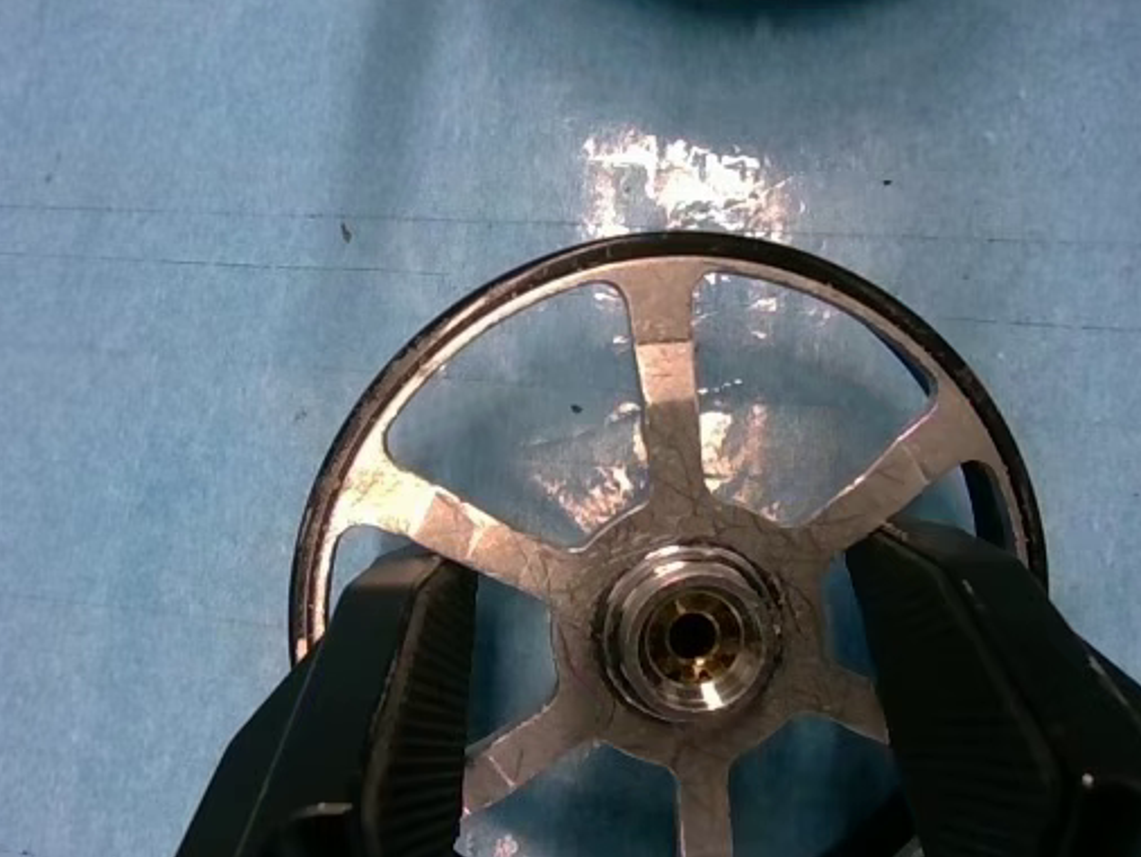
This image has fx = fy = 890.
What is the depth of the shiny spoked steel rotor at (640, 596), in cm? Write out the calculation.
True size ≈ 6.7 cm
Endpoints: (323, 465), (873, 692)
Size in pixels = √((873 − 323)² + (692 − 465)²) = 595 px
Depth = focal length × true size / size in pixels = 890 × 6.7 / 595 = 10.0 cm
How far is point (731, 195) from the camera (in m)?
0.130
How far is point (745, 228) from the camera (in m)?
0.129
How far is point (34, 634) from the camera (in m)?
0.132
